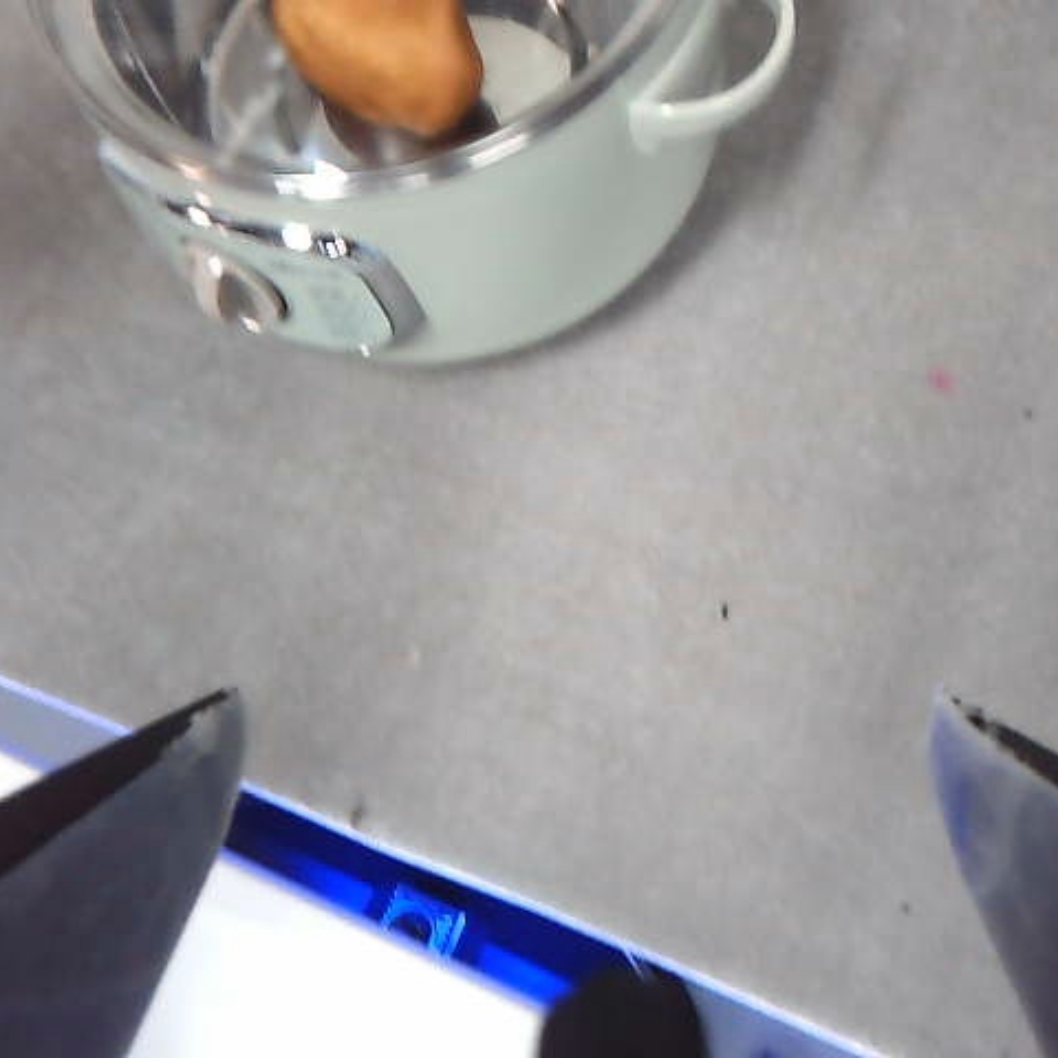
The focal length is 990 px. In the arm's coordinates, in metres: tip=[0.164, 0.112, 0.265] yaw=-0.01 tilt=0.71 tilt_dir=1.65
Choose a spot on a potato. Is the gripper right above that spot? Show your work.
Potato: pixel (375, 62)
Where the gripper would land: (653, 818)
Gap right in the image: about -0.097 m
Gap up in the image: about 0.257 m
Image right, in the arm's axes = (cos(yaw), sin(yaw)) = (cos(-0.01), sin(-0.01)) = (1.000, -0.010)
Image up, in the arm's axes = (-sin(yaw), cos(yaw)) = (0.010, 1.000)
Move = gap right * image right + gap up * image up = -0.097 * (1.000, -0.010) + 0.257 * (0.010, 1.000) = (-0.094, 0.258) m
Target = tip + move = (0.164, 0.112) + (-0.094, 0.258) = (0.070, 0.370) m
Length of the move = sqrt((-0.094)^2 + 0.258^2) = 0.275 m
Lined up (within 0.02 m)? 0.275 >= 0.02, so no
